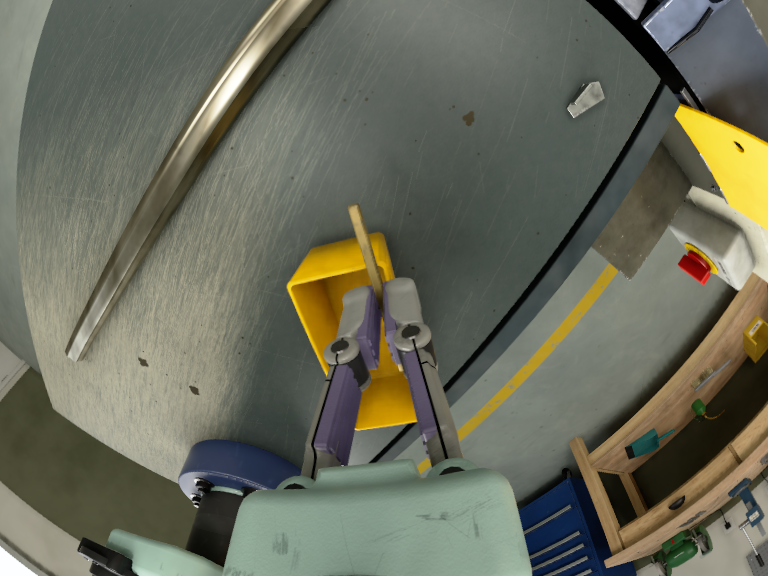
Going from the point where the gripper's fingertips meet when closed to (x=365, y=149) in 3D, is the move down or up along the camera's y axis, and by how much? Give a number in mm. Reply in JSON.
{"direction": "up", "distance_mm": 93}

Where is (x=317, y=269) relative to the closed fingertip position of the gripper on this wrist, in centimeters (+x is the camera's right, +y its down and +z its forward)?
(-3.4, -2.2, 4.7)

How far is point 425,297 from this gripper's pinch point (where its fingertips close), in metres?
0.110

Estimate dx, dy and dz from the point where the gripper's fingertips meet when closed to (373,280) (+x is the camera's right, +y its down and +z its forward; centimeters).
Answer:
(-0.3, -1.5, 0.6)

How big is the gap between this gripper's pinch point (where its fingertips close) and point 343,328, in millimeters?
18

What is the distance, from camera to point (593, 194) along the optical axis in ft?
0.645

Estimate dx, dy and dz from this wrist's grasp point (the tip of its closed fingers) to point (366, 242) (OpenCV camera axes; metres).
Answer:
(-0.006, -0.029, -0.002)

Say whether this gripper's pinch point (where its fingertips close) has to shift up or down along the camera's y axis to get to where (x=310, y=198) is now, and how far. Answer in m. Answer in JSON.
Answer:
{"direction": "up", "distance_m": 0.068}

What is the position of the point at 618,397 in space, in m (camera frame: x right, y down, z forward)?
(1.395, 0.651, 1.595)

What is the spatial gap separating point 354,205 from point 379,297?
0.040 meters

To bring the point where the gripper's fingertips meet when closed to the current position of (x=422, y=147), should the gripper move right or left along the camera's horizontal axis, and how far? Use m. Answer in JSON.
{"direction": "right", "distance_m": 0.023}

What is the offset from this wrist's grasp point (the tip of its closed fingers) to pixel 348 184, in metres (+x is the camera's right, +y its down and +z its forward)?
(-0.021, -0.075, 0.067)

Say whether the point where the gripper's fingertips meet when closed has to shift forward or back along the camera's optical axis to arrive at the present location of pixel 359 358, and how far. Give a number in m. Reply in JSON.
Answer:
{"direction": "back", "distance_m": 0.023}

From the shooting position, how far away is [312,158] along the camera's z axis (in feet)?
0.618

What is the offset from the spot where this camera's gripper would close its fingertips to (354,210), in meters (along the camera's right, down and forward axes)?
(-0.010, -0.041, -0.008)

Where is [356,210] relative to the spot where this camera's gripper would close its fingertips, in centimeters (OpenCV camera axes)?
(-0.9, -4.1, -0.8)

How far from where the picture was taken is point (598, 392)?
5.110 ft

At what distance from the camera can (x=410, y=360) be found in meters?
0.094
